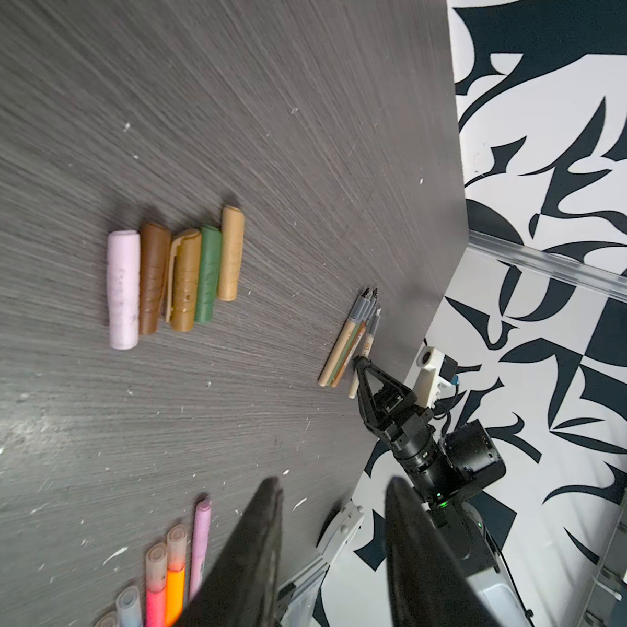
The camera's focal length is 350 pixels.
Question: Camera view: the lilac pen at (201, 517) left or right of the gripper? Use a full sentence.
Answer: To grasp the lilac pen at (201, 517), the jaws have to slide left.

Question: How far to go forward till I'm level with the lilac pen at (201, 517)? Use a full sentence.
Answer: Along where the gripper points, the separation between its tips and the lilac pen at (201, 517) is 133mm.

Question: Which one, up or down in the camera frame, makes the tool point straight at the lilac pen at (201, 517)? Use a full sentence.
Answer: To point right at the lilac pen at (201, 517), the image-frame shift for the gripper is down.

